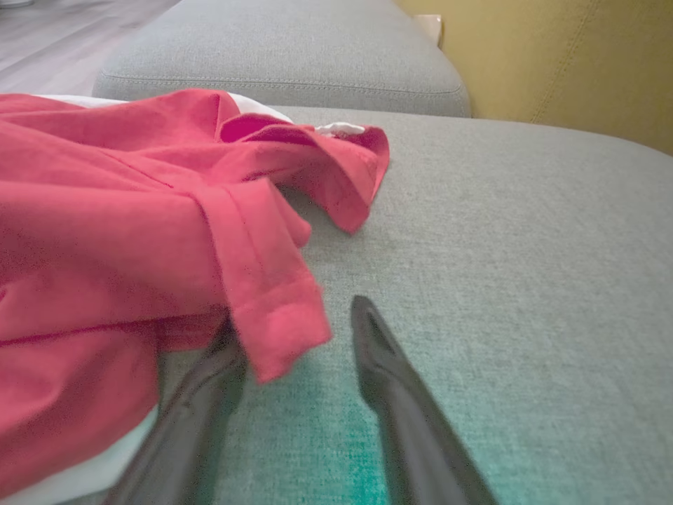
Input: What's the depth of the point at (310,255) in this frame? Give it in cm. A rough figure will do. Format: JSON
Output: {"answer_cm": 15}
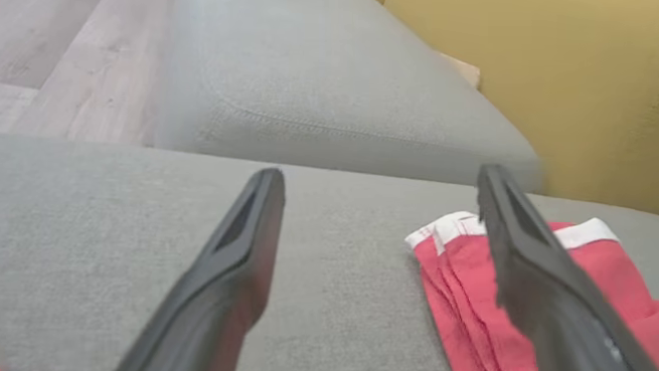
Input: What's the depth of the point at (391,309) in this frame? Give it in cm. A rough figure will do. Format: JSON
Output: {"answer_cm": 30}
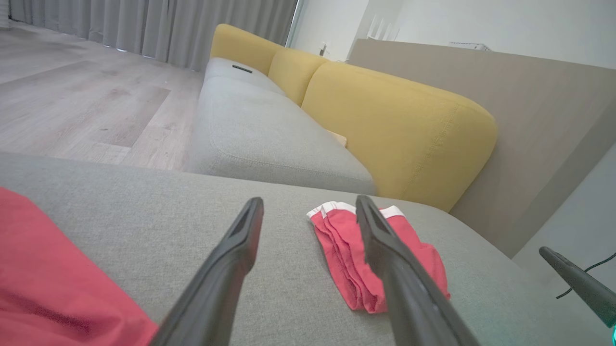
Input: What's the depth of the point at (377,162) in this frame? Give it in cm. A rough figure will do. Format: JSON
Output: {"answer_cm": 88}
